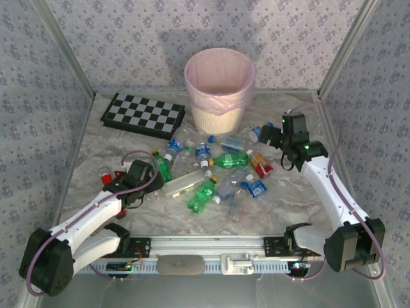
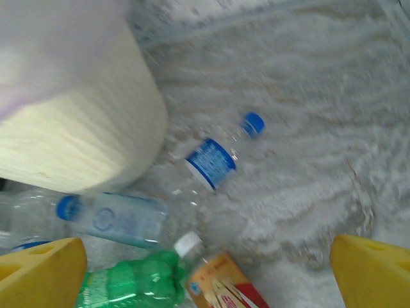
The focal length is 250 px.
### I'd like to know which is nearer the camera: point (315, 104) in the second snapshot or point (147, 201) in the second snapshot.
Point (147, 201) in the second snapshot.

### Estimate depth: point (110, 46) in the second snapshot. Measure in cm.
About 21.4cm.

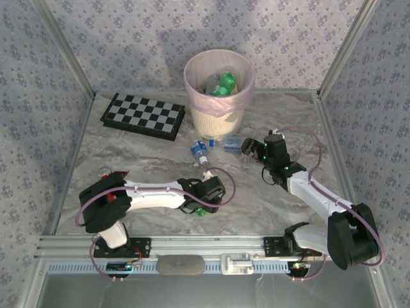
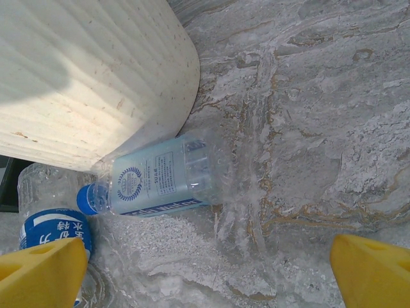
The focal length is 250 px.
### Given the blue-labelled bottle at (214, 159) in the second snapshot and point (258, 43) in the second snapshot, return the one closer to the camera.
The blue-labelled bottle at (214, 159) in the second snapshot.

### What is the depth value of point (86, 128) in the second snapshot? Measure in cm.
About 23.1cm.

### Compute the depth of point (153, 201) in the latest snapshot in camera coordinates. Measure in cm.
About 19.6cm.

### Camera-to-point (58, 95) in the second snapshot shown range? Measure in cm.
About 18.3cm.

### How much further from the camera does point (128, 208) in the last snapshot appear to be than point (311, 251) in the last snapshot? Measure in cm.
About 2.7cm.

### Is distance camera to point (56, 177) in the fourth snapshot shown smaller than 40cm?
Yep.

